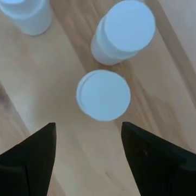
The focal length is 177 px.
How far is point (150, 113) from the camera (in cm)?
19.6
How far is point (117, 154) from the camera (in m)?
0.200
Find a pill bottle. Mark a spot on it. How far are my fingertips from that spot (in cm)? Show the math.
Where the fingertips would meet: pixel (91, 130), depth: about 11.0 cm
Pill bottle: pixel (103, 95), depth: about 12.3 cm
Forward = object depth - fingertip depth = 12.3 - 11.0 = 1.3 cm
Right of the fingertips: about 1.0 cm
Down from the fingertips: about -2.2 cm
Straight-line distance = sqrt(forward^2 + right^2 + down^2) = sqrt(1.3^2 + 1.0^2 + (-2.2)^2) = 2.7 cm
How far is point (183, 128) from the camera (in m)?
0.197
